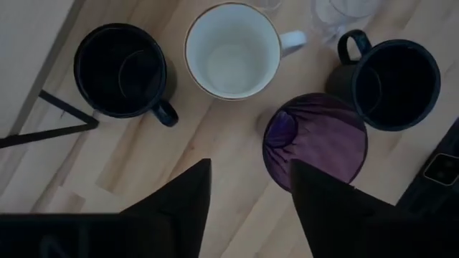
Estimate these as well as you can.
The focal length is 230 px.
**what's the forward distance to the white-and-orange mug from the fingertips along the approach axis
Options: 4.9 in | 1.2 in | 9.9 in | 2.4 in**
9.9 in

**Work out how much the end effector should move sideways and vertically to point at the white-and-orange mug.
Options: left 0.3 in / up 2.0 in | left 0.3 in / down 2.0 in**
left 0.3 in / up 2.0 in

